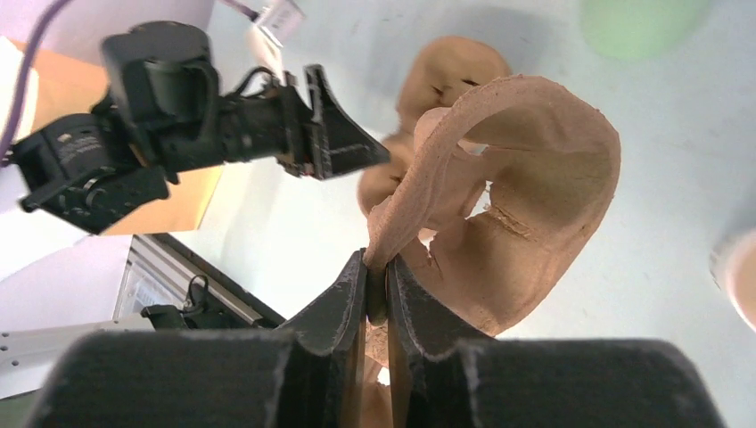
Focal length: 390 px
How far does the arm still need to advance before the fingertips are even with the pulp cup carrier at (535, 178) (millimetres)? Digits only. Not visible? Then just say 'skip'.
34
What distance lies between the green cup and the tips of the gripper (millimetres)? Digits only. Not visible? Then just say 'skip'.
391
